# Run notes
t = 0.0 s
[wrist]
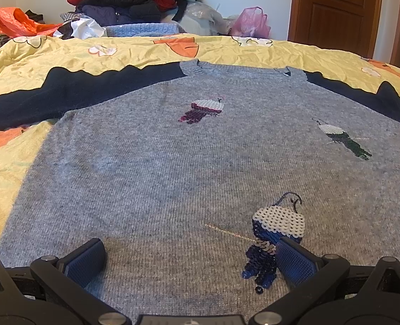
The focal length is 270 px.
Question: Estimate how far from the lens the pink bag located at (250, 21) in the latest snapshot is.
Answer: Maybe 1.713 meters.

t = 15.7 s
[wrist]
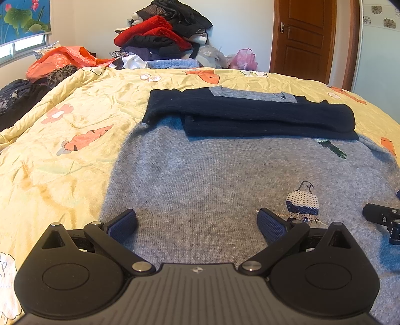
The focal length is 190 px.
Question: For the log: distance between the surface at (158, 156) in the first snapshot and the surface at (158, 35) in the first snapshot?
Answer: Around 0.625 meters, point to point.

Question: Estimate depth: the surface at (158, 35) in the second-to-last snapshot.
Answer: Its depth is about 0.700 meters.

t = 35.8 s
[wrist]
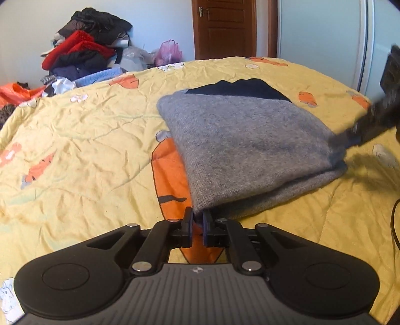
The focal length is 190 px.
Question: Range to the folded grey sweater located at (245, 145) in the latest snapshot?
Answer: About 0.173 meters from the camera.

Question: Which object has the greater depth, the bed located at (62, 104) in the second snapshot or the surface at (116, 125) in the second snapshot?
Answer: It would be the bed located at (62, 104) in the second snapshot.

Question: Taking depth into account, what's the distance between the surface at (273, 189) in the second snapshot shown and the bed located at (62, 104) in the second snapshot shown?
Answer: Roughly 0.493 meters.

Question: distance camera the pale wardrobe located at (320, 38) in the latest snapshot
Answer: 0.786 meters from the camera.

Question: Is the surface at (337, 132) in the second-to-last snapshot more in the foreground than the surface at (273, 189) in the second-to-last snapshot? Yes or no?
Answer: no

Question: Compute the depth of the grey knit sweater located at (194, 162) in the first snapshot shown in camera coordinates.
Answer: About 0.197 meters.

